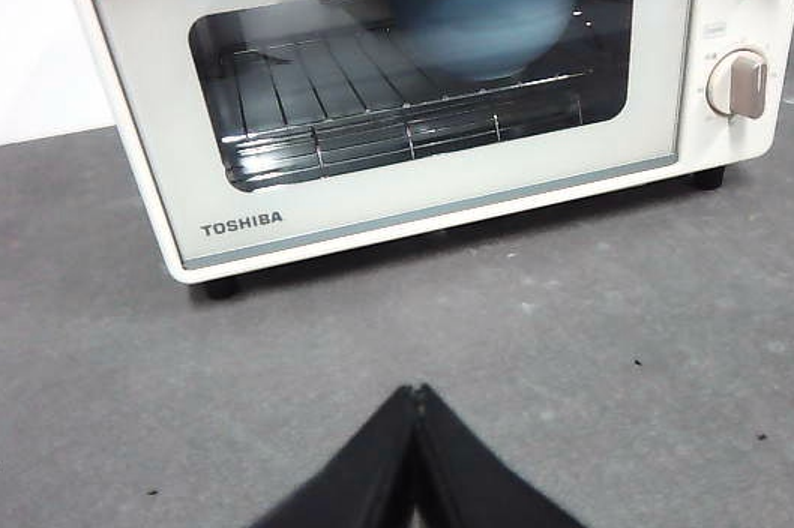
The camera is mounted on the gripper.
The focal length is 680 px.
Question: Which way is the blue bowl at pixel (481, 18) from the fingertips, left or right, and how far? A rough figure will do.
Answer: 3 centimeters right

Question: Is the blue bowl higher or lower than the gripper's aim point in the wrist camera, and by what distance? A rough figure will do.
Answer: 7 centimeters up

Question: How far forward, along the gripper's axis, is the oven from the tips of the jaws? A rough figure will do.
Answer: 26 centimeters

Question: By how much should the gripper move forward to bring its tips level with the blue bowl? A rough figure will do.
Answer: 26 centimeters

Question: Please tell me if, in the camera image, the end effector must shift up or down to be aimed at the oven.
Answer: Up

